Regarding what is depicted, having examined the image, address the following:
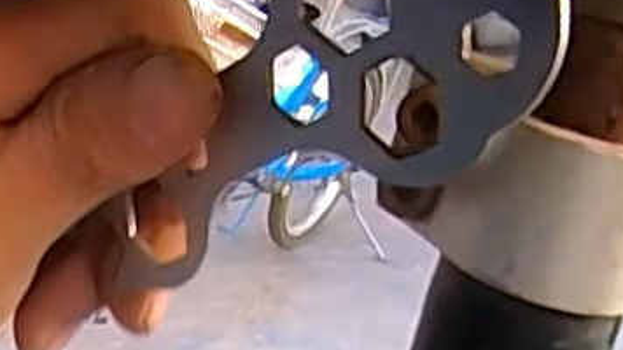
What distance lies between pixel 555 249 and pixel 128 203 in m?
0.089

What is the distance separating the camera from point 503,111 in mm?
142

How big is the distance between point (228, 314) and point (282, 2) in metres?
1.871

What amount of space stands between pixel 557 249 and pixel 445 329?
2.7cm

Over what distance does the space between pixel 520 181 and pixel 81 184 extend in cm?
7.7

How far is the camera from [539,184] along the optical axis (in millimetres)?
148

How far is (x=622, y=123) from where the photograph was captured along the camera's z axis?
146 mm

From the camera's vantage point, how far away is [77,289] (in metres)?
0.215

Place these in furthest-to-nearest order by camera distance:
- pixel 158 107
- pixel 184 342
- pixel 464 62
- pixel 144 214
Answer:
pixel 184 342 → pixel 144 214 → pixel 158 107 → pixel 464 62

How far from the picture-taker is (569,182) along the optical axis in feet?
0.478

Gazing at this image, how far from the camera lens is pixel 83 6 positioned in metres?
0.181

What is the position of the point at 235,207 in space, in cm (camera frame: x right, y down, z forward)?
(-15.2, 6.4, 203.0)

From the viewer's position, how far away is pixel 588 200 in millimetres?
146

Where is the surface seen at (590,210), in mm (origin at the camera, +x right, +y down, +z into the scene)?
(39, 5, 147)

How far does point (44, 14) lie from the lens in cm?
18.1

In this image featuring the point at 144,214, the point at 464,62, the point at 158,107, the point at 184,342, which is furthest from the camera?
the point at 184,342

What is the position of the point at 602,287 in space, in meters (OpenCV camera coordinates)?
(0.042, 0.016, 0.151)

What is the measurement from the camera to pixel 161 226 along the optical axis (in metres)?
0.203

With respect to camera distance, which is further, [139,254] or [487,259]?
[139,254]

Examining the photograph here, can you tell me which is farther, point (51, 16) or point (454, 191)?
point (51, 16)

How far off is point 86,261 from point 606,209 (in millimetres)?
114

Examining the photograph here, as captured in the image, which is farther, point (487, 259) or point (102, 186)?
point (102, 186)
